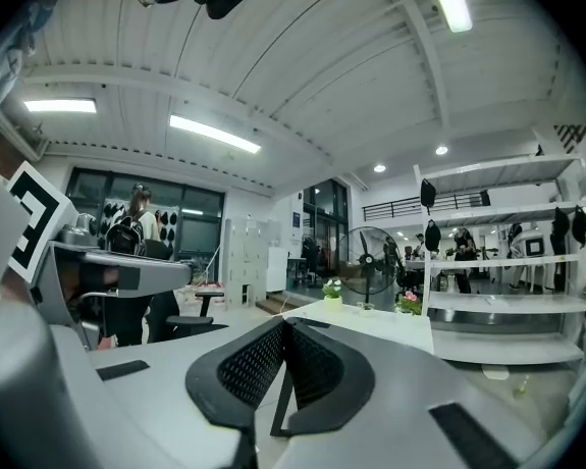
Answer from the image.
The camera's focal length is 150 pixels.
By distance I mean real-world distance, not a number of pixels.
Query: Distance from point (226,180) to point (398,160)?
Result: Around 669 cm
Query: Could you estimate how far point (209,266) is from the camera?
Result: Around 307 cm
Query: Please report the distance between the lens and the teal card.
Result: Not in frame
Query: Find a floor fan. Give the pixel, then the depth in cm.
Result: (371,255), 167 cm
Query: For this image, determine the depth of the table at pixel (371,320).
Result: Around 67 cm
